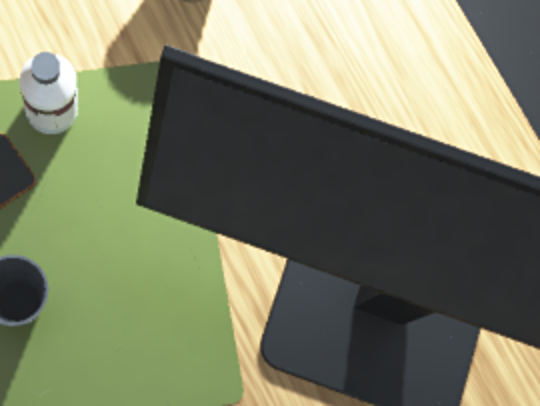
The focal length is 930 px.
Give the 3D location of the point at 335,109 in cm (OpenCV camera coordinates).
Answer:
(3.6, -5.3, 53.9)

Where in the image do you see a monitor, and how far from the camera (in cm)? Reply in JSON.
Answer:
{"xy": [445, 255], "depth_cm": 71.2}

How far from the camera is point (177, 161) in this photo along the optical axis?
2.286 feet

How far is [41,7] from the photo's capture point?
104.8cm

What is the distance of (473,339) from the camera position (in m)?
1.03

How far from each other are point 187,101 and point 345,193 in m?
0.14

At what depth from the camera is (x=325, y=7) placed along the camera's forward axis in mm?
1110

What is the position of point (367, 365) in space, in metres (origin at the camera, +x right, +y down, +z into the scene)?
(0.102, 0.172, 1.002)

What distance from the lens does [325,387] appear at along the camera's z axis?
0.99 meters

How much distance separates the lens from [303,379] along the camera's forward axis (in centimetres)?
98.9

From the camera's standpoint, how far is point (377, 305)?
3.183ft

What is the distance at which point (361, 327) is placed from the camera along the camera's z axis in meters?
1.01
